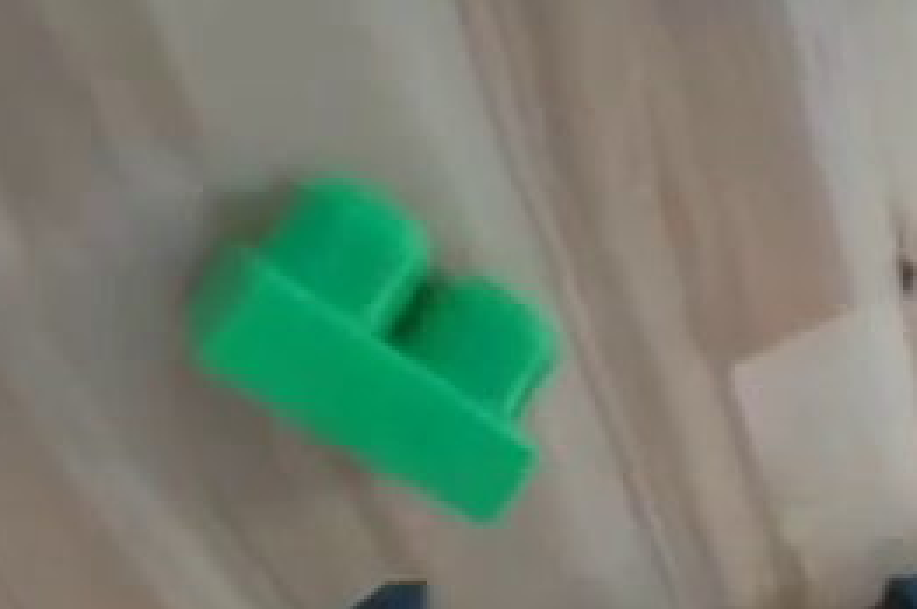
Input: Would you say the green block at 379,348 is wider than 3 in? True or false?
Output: False
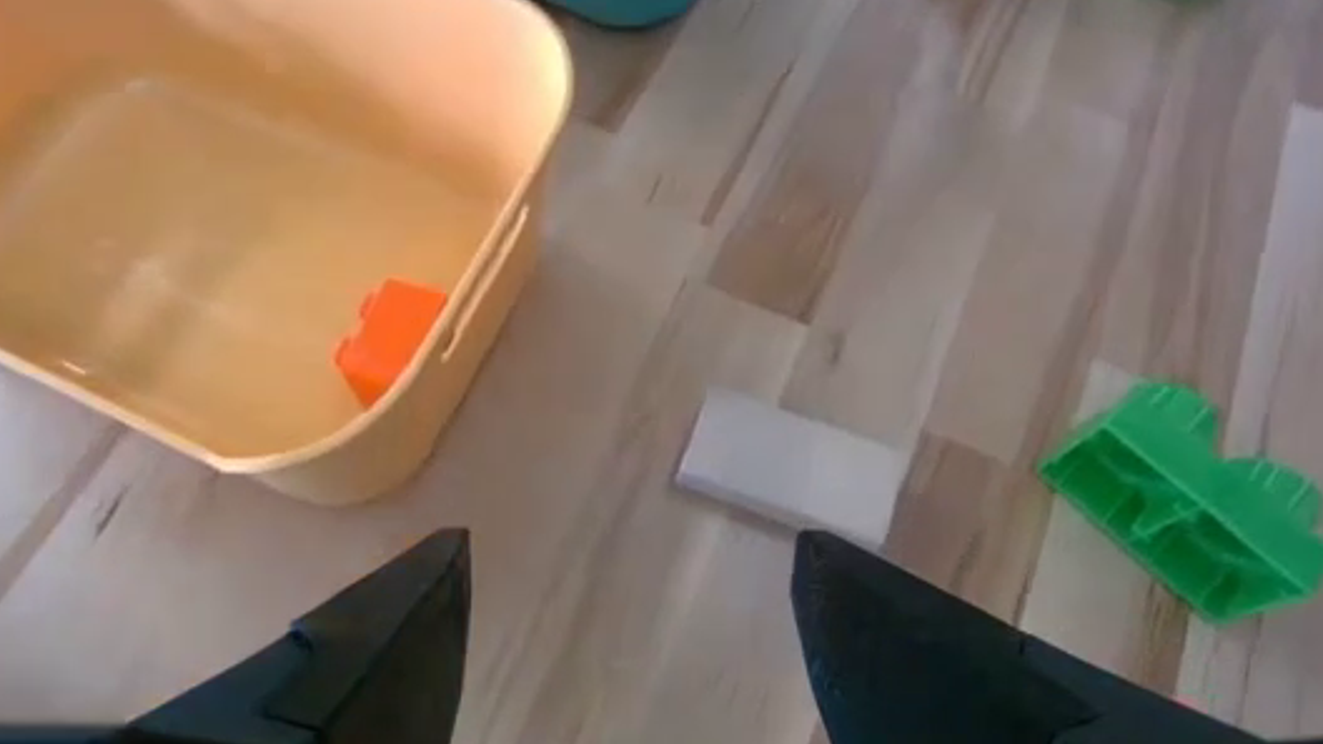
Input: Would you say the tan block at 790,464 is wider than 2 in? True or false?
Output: False
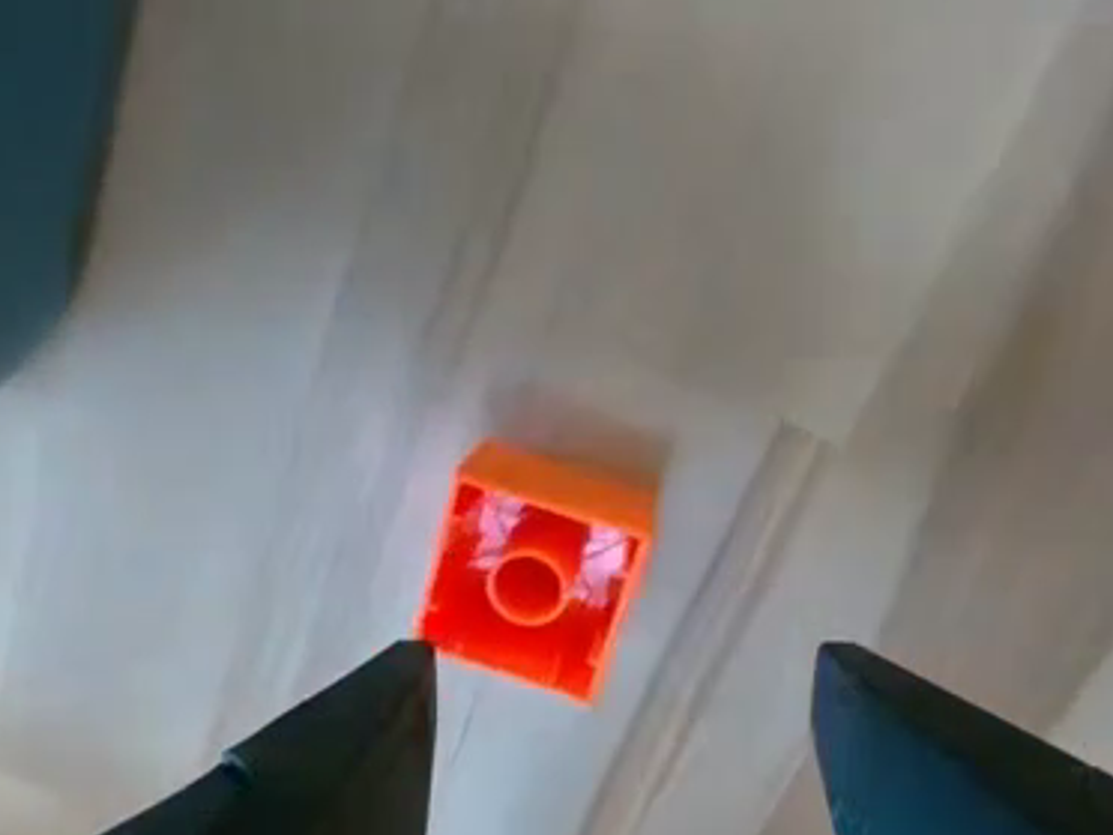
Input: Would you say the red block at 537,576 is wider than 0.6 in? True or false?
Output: True
